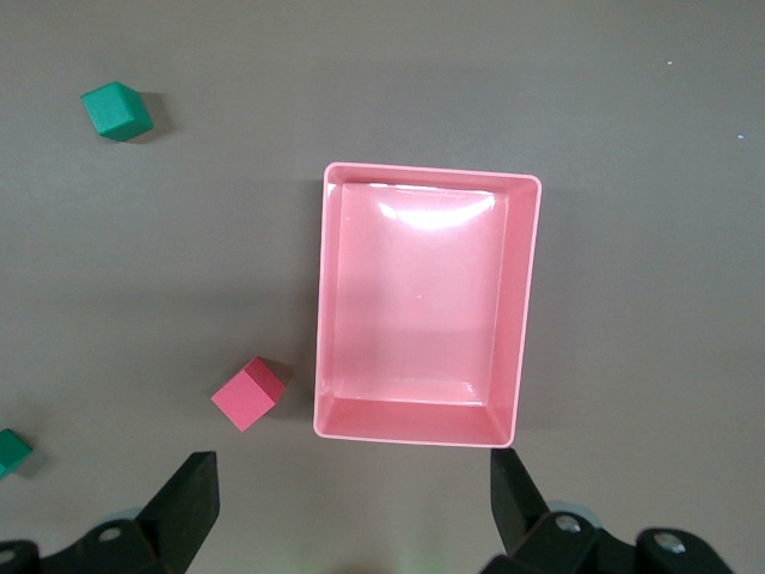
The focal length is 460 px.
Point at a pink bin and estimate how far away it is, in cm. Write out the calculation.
Location: (522, 297)
Edges: (318, 299), (527, 313)
Size in the image = √((527 - 318)² + (313 - 299)²) = 209 px
True size ≈ 24.4 cm
Distance = focal length × true size / size in the image = 460 × 24.4 / 209 = 53.7 cm
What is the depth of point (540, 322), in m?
0.628
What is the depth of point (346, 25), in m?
0.574
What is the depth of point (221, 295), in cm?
62.8
